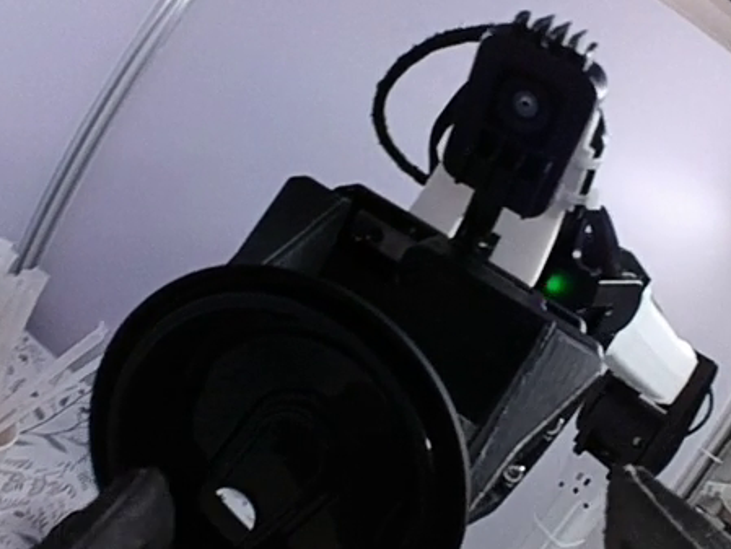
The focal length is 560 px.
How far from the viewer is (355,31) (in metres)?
0.713

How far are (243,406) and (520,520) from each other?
0.764 m

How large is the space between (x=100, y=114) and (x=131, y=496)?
0.782 meters

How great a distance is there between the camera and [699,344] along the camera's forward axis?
0.696 metres

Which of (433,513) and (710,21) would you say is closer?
(433,513)

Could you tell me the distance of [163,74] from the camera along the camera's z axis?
74.1cm

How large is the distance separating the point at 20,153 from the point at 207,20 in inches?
12.97

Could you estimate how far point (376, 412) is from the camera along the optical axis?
0.112 meters

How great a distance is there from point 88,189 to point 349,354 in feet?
2.591

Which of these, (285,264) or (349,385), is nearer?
(349,385)

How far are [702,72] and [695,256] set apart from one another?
271mm

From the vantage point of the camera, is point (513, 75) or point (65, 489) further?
point (65, 489)

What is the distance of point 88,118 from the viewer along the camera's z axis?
2.381 feet

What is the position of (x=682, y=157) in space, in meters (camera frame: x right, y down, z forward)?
(0.448, -0.158, 0.682)

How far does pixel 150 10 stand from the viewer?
2.299 ft

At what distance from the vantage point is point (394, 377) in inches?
3.87

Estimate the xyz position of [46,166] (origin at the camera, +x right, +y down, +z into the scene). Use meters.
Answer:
(-0.461, -0.145, 0.700)

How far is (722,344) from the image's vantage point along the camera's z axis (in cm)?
69.5

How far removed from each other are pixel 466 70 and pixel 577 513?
561 mm

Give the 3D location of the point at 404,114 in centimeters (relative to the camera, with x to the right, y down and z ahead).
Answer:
(5.2, -21.2, 71.8)

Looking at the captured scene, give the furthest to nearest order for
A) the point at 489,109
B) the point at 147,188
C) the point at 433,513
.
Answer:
1. the point at 147,188
2. the point at 489,109
3. the point at 433,513

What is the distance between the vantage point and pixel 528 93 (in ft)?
0.460

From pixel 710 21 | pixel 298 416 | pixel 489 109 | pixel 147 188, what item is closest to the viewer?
pixel 298 416
